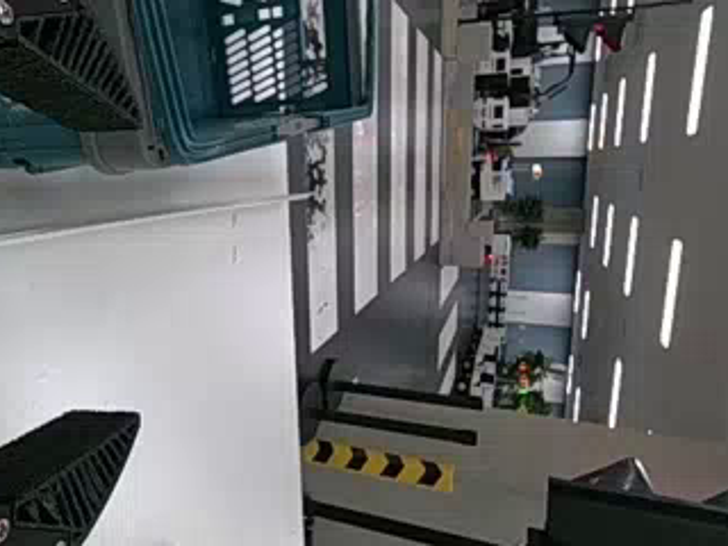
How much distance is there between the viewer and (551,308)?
13418 millimetres

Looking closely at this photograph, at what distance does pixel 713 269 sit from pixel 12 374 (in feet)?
18.365

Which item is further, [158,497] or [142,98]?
[158,497]

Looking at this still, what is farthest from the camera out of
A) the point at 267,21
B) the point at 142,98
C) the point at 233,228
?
the point at 233,228

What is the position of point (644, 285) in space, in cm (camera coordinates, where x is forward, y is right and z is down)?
(708.3, 384.9, 17.2)

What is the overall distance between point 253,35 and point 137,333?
0.985ft

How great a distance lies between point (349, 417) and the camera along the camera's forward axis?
253.1 centimetres

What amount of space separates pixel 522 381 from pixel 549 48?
671.8 centimetres

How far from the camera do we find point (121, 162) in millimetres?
200

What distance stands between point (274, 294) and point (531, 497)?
219.7 centimetres

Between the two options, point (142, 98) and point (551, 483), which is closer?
point (142, 98)

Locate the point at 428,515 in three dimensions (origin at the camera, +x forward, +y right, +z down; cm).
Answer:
(249.5, 31.8, 121.4)

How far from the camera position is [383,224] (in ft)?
12.897

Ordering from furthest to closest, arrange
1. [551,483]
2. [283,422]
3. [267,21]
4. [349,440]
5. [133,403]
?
[349,440] > [551,483] > [283,422] > [267,21] > [133,403]

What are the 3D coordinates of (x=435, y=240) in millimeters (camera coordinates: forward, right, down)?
(6313, 885, -417)

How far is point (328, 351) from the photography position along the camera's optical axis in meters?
2.941

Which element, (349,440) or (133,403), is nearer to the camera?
(133,403)

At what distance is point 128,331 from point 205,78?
0.822 feet

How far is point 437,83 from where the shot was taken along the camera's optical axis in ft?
19.147

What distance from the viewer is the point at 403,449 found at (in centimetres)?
260.4

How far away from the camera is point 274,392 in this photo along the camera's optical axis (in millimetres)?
649

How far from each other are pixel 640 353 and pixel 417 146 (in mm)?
4449

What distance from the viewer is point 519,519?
7.767 ft
